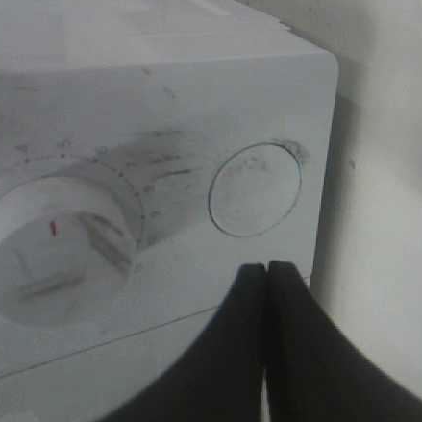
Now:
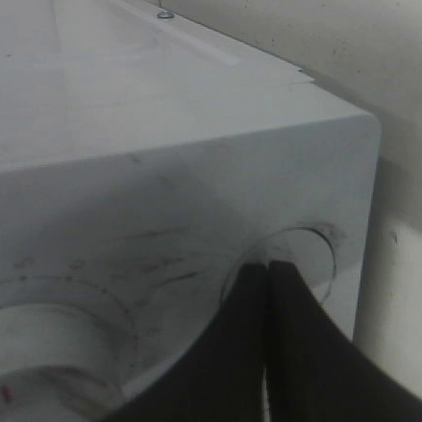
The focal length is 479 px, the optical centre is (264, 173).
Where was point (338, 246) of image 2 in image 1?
[304, 163]
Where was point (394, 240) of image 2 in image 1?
[352, 168]
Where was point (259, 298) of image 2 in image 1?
on the gripper
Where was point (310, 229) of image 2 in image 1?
[281, 146]
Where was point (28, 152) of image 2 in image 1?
[68, 61]
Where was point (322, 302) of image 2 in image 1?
[290, 209]
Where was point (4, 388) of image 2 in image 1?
[53, 224]
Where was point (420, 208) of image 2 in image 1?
[371, 136]
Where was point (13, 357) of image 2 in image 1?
[58, 205]
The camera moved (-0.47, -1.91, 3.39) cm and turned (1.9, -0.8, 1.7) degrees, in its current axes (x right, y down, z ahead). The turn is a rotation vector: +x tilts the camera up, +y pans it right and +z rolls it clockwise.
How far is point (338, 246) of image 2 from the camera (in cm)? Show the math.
In image 1: (304, 163)
Lens distortion: small
With the camera's turn undone = (304, 163) rotated by (-1.9, 0.8, -1.7) degrees = (311, 178)
Parallax in y = 178 - 246 = -68 px
Pixels from centre = 178 - 173 = 5 px
Depth = (focal length · move down - pixels from centre · move ahead) / parallax = (479 · (-1.91) - 5 · 3.39) / (-68) = (-914.89 - 16.95) / (-68) = -931.84 / (-68) = 13.7 cm
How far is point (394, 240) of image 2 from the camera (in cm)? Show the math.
In image 1: (352, 168)
Lens distortion: small
With the camera's turn undone = (352, 168) rotated by (-1.9, 0.8, -1.7) degrees = (359, 181)
Parallax in y = 181 - 240 = -59 px
Pixels from centre = 181 - 173 = 8 px
Depth = (focal length · move down - pixels from centre · move ahead) / parallax = (479 · (-1.91) - 8 · 3.39) / (-59) = (-914.89 - 27.12) / (-59) = -942.01 / (-59) = 16.0 cm
